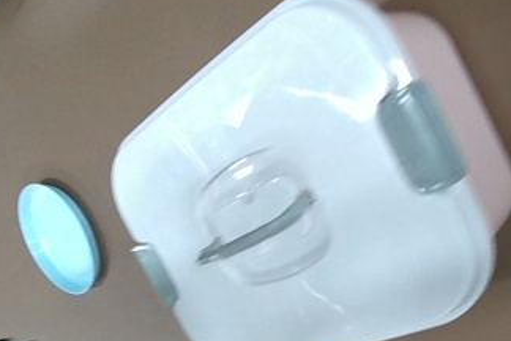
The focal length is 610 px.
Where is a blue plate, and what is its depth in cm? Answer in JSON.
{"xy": [54, 224], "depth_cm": 95.1}
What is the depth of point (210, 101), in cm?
45.4
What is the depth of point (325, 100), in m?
0.393
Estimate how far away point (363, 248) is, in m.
0.425
